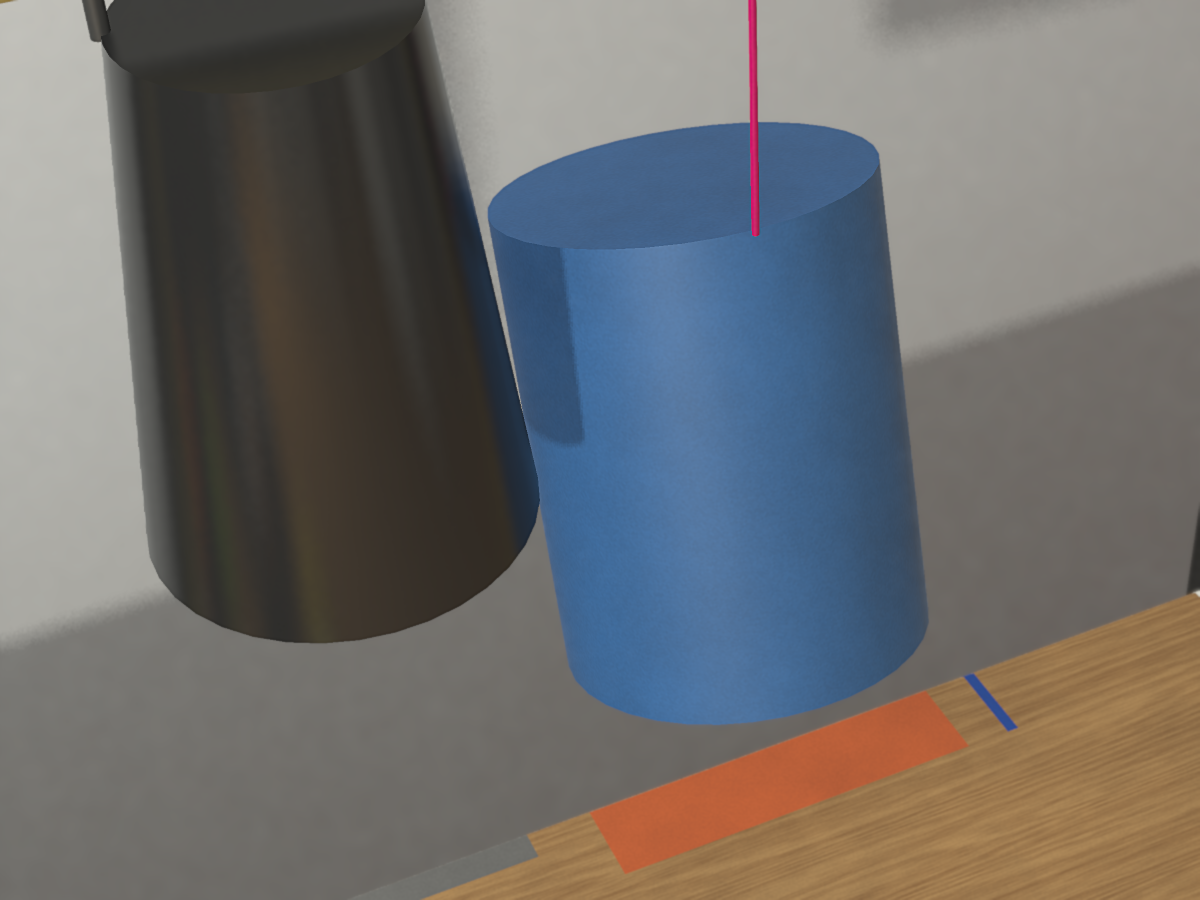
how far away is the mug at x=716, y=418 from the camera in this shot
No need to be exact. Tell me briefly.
Roughly 0.43 m from the viewpoint.
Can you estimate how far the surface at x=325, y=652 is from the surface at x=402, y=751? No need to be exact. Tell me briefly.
Close to 0.09 m.
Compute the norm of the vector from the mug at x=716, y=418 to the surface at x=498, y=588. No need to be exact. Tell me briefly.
About 0.68 m.
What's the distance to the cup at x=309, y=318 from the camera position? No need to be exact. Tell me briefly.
Maybe 0.36 m.
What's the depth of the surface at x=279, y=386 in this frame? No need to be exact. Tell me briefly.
Roughly 0.36 m from the viewpoint.
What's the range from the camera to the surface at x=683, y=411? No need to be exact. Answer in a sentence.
It's about 0.43 m away.
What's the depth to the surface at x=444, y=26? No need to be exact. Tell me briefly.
Looks like 0.91 m.
